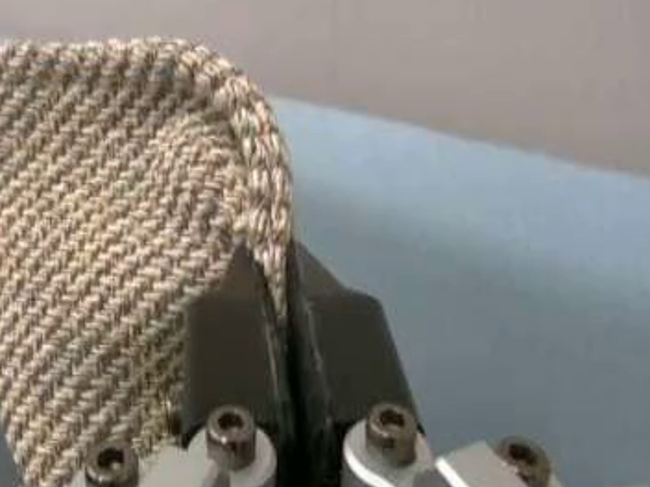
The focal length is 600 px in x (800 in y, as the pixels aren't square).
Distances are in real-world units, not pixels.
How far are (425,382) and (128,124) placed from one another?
44.0cm

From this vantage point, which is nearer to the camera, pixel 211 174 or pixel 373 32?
pixel 211 174

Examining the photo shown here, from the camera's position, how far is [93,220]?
149 millimetres

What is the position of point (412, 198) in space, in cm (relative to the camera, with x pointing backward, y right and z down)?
(-54.1, 7.2, -2.9)

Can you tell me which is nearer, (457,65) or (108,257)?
(108,257)

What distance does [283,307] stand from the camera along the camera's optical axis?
4.95 inches

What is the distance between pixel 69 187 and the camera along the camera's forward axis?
0.15 meters

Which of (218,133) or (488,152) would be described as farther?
(488,152)

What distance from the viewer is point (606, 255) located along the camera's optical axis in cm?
48.1

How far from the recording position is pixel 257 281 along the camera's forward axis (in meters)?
0.12

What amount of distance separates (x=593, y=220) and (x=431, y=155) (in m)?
0.13

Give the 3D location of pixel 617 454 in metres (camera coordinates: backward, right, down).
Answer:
(-0.489, 0.216, 0.120)

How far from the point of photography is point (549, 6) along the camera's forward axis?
556mm

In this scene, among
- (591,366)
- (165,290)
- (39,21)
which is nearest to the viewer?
(165,290)

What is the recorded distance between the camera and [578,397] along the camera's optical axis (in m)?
0.49

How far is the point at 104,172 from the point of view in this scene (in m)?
0.15

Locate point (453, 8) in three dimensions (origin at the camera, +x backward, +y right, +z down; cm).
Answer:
(-59.3, 11.4, -16.2)

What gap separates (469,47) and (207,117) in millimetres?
483

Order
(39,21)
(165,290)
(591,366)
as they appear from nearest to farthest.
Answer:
1. (165,290)
2. (591,366)
3. (39,21)

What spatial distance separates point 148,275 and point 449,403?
43.7 centimetres

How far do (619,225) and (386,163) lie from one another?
0.601 feet

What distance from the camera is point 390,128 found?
58.7 cm
